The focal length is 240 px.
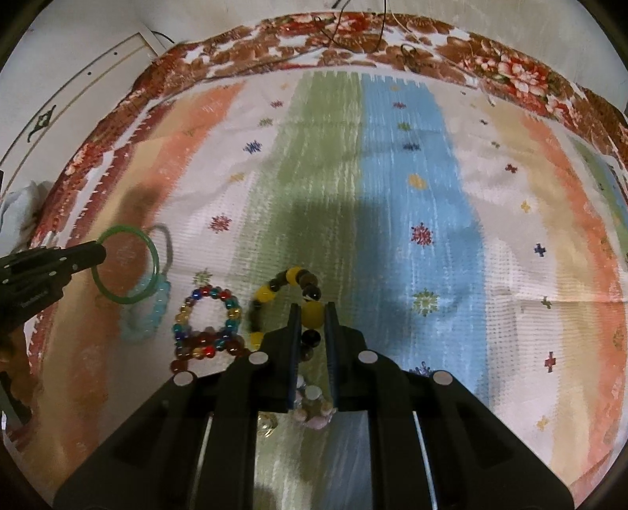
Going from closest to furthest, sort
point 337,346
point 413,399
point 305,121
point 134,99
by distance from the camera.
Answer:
point 413,399
point 337,346
point 305,121
point 134,99

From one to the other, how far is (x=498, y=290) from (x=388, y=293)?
103 mm

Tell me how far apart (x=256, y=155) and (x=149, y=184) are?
16.6cm

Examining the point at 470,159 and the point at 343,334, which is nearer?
the point at 343,334

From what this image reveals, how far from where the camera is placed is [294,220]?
8.70 inches

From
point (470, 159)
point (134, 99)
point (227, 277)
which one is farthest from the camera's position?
point (134, 99)

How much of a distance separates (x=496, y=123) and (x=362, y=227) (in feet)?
1.088

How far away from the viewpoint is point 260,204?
23.3cm

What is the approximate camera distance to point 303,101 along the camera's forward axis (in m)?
0.318

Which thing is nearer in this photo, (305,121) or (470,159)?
(470,159)

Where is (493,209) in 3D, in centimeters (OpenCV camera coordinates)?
(18.8, -4.7, 20.0)

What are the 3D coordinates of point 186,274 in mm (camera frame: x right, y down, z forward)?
(-120, 18, 206)

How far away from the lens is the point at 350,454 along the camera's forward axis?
4.95 inches

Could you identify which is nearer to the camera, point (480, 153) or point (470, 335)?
point (470, 335)

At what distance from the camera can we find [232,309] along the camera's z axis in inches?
7.34

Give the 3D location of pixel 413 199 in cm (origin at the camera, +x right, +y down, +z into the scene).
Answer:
(9.5, -5.4, 21.5)

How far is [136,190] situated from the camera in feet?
0.908

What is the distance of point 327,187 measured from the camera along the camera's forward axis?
233mm

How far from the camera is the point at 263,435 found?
13.8cm

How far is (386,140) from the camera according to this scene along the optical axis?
26.0cm

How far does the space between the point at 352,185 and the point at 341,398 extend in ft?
0.662

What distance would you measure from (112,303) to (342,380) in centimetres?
26.4

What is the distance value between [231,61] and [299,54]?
193 mm
